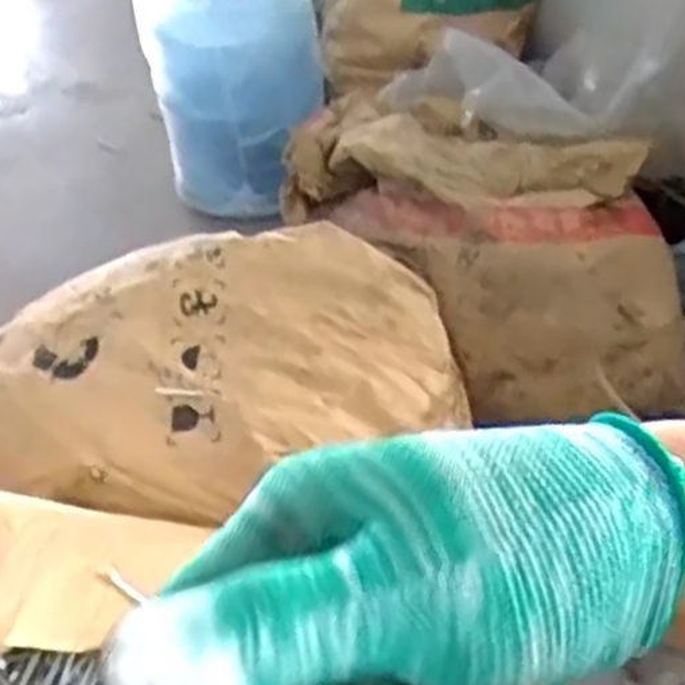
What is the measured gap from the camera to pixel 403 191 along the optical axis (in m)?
1.121

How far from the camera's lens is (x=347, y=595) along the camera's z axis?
20.3cm

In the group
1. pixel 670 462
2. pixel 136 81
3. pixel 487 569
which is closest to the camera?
pixel 487 569

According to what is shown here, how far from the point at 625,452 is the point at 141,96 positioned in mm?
1851

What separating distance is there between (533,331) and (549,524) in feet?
2.835

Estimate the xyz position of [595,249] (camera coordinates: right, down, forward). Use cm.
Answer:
(27.9, -10.2, 105.0)

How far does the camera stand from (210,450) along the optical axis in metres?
0.921

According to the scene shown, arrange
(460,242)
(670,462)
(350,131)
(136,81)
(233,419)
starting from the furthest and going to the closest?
(136,81), (350,131), (460,242), (233,419), (670,462)

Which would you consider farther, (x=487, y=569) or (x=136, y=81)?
(x=136, y=81)

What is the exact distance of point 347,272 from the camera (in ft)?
3.282

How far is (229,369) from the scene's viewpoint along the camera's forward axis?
958mm

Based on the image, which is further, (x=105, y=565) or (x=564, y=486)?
(x=105, y=565)

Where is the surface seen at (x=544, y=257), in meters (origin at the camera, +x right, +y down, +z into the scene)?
(0.217, -0.091, 1.025)

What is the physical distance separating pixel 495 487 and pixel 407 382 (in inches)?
29.89

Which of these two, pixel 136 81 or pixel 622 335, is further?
pixel 136 81

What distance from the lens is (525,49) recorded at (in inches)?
62.57

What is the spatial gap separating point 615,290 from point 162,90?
84.5 cm

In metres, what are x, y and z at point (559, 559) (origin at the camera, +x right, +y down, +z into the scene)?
(0.048, 0.048, 0.211)

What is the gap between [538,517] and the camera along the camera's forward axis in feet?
0.708

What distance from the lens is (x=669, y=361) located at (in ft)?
3.590

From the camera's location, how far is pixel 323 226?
1008 mm

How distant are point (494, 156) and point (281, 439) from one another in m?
0.435

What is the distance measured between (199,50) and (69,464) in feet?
2.600
